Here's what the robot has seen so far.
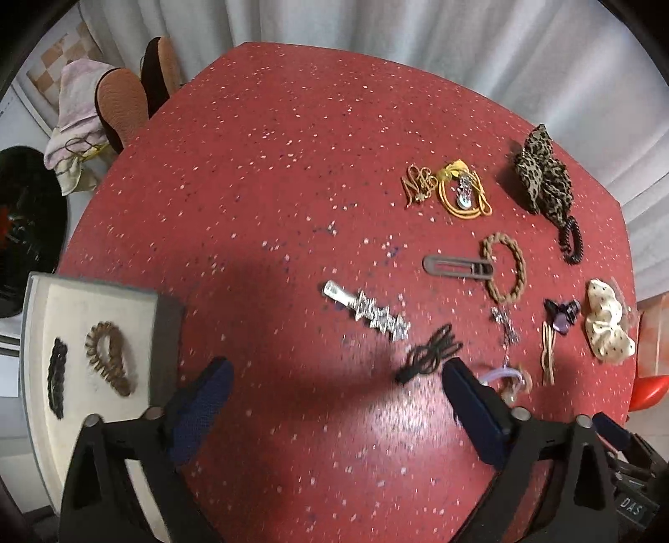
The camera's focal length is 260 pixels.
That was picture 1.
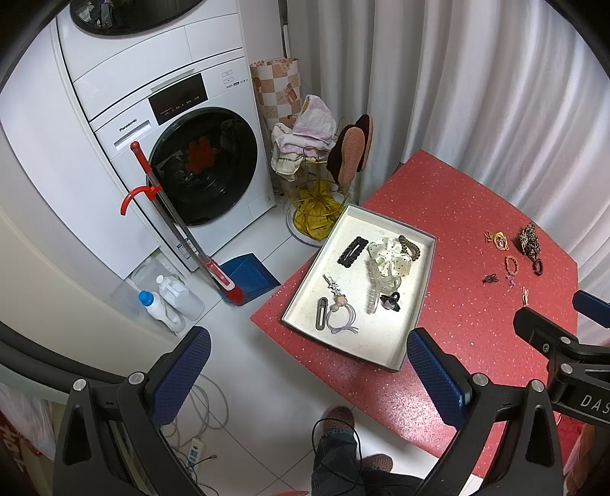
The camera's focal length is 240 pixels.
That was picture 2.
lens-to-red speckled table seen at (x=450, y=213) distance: 53.4 centimeters
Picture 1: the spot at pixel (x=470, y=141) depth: 22.3 centimeters
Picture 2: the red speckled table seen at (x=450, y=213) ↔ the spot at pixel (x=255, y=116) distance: 80.8 centimeters
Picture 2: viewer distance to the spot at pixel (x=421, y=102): 61.6 centimeters
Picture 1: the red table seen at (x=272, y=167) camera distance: 19.4 centimeters
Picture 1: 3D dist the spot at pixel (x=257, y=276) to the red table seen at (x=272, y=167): 9.4 centimeters
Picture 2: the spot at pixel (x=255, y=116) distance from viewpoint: 82.3 centimeters
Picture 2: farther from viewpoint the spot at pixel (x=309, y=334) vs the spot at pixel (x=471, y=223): The spot at pixel (x=471, y=223)
